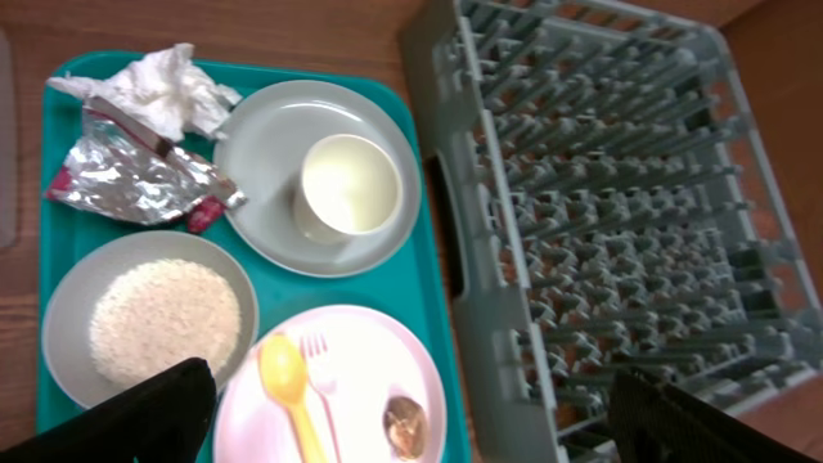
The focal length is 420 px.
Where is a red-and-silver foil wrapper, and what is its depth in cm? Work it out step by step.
Pixel: (142, 187)
Edges: (69, 153), (216, 217)
Apparent span = √((216 - 69)² + (217 - 153)²) = 160 px
Physical span ≈ 11.3 cm
Distance from the camera = focal length × physical span / apparent span = 420 × 11.3 / 160 = 29.7 cm
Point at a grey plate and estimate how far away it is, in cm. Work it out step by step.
Pixel: (298, 111)
Edges: (296, 82), (343, 275)
Apparent span = √((343 - 296)² + (275 - 82)²) = 199 px
Physical span ≈ 18.7 cm
Distance from the camera = focal length × physical span / apparent span = 420 × 18.7 / 199 = 39.5 cm
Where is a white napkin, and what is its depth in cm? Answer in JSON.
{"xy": [163, 91], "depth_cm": 31.7}
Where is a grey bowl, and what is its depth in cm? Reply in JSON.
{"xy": [147, 246], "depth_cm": 29.1}
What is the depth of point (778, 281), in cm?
57.5
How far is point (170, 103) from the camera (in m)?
0.320
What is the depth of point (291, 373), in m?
0.330
